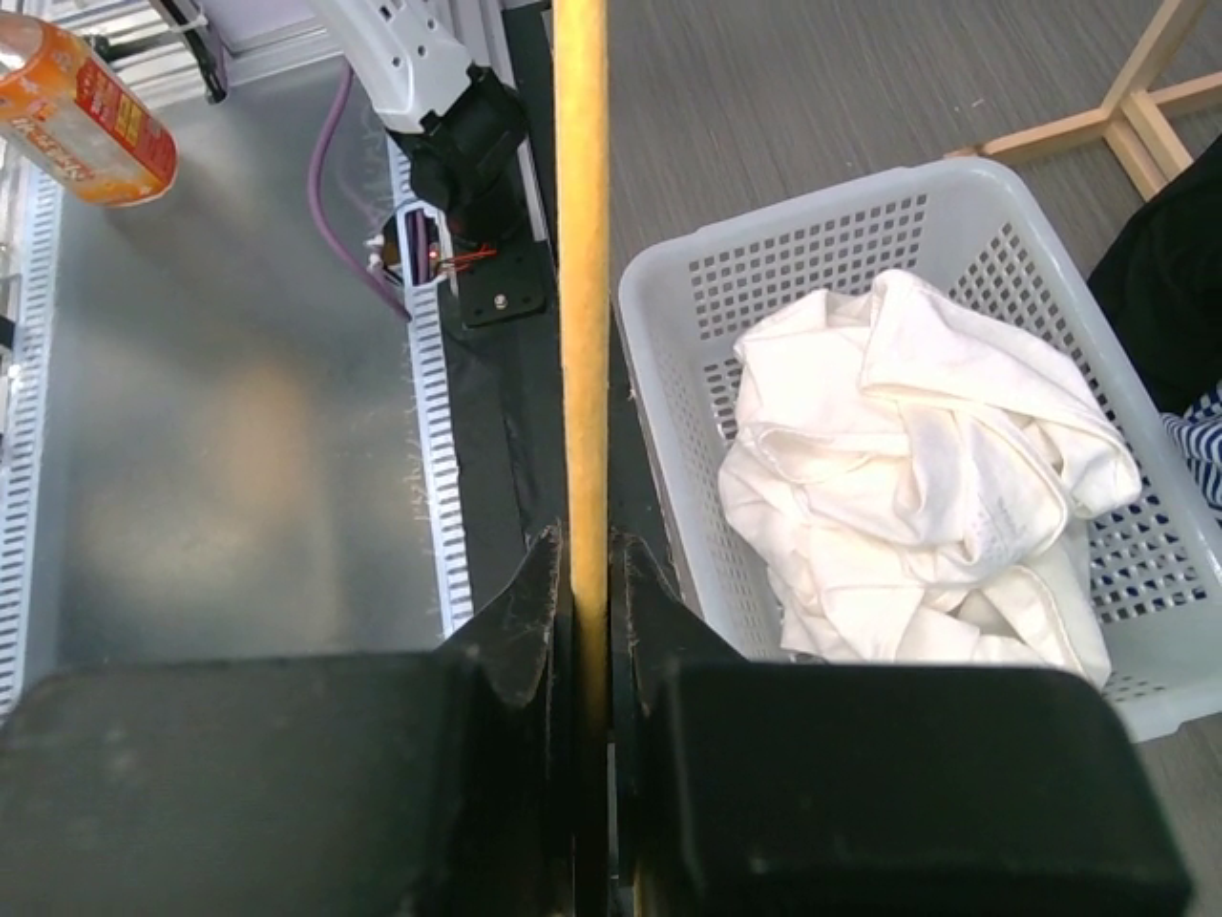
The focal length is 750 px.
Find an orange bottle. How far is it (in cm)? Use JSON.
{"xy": [69, 115], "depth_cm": 60.9}
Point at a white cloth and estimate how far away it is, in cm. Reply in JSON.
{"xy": [923, 457], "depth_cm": 39.0}
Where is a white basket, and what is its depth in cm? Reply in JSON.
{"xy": [957, 220], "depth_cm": 49.7}
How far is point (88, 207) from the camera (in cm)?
72.2
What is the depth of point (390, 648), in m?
0.53
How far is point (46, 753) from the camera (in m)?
0.03
